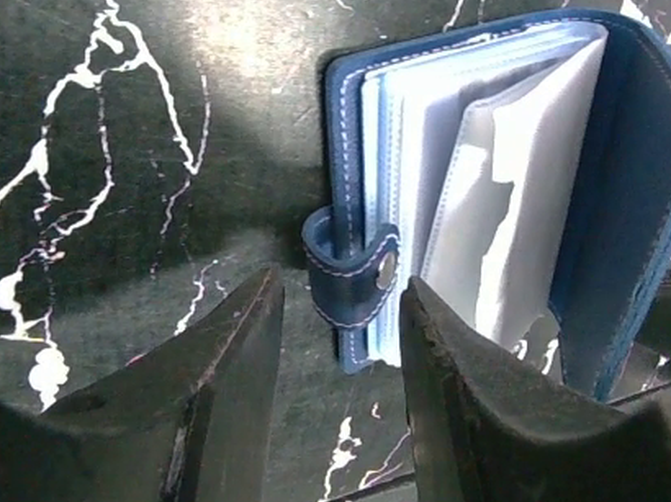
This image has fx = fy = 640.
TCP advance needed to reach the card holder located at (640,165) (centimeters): 2.5
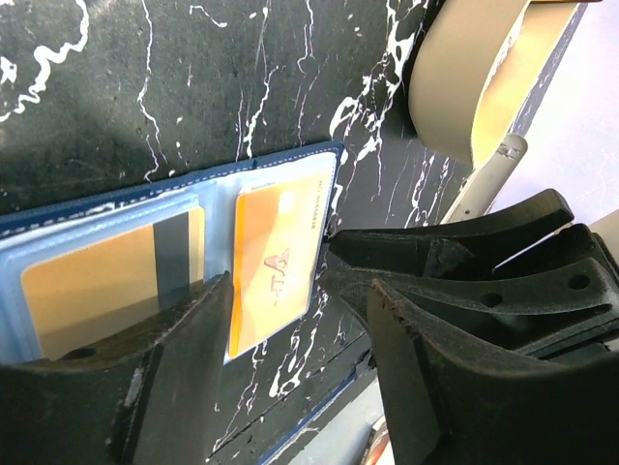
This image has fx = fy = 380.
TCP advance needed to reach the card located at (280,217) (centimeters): 2.8
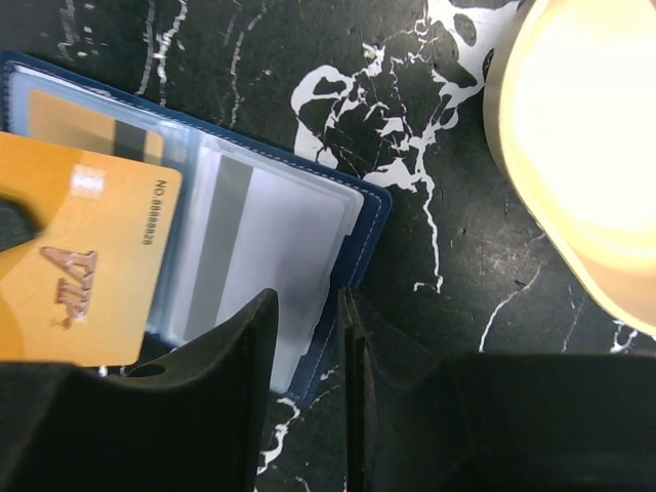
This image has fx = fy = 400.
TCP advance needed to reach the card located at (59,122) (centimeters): 5.1
